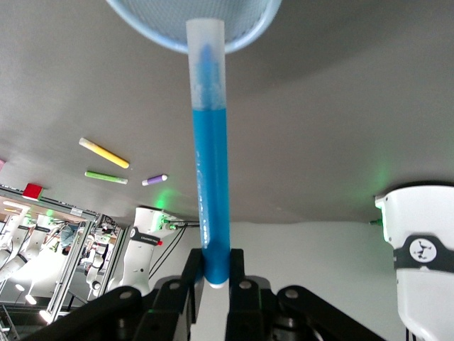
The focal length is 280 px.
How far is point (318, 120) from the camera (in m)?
0.370
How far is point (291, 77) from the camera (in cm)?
30.5
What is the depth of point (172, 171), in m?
0.689
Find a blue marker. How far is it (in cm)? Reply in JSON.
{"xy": [206, 32], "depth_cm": 12.7}
